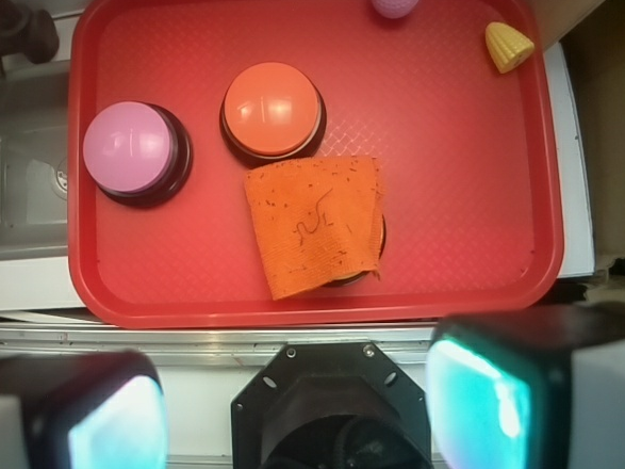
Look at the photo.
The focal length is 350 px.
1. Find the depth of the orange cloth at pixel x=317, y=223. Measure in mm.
233 millimeters.
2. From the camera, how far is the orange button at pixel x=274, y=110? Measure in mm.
264 millimeters.
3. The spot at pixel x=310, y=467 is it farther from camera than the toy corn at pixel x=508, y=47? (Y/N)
N.
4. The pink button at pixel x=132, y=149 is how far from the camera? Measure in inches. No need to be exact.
10 inches.
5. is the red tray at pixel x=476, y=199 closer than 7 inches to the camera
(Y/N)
N.
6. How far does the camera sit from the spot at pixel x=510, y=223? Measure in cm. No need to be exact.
30 centimeters.
